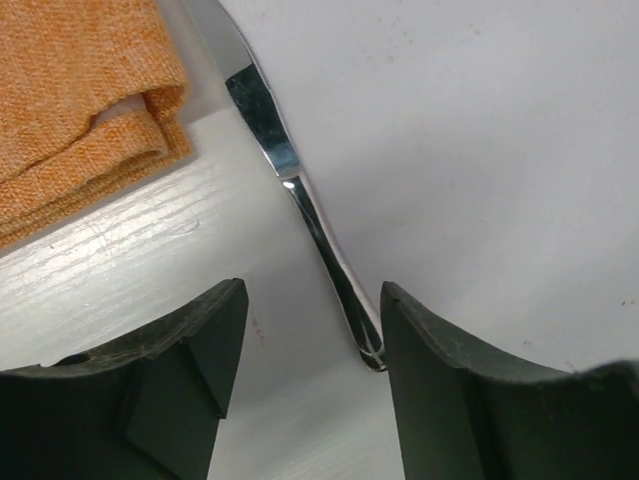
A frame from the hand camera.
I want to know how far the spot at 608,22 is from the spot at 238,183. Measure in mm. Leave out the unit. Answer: 197
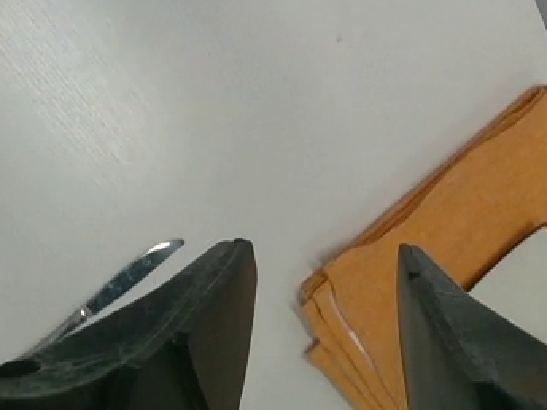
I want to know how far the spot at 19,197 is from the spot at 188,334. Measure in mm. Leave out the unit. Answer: 427
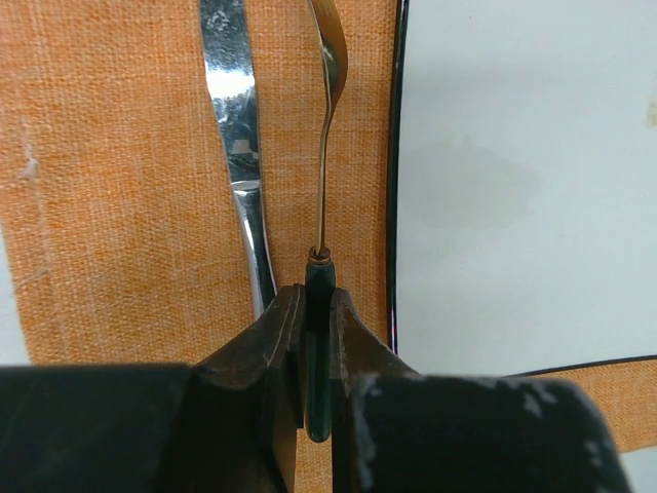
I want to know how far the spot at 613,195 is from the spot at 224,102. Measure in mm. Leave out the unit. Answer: 178
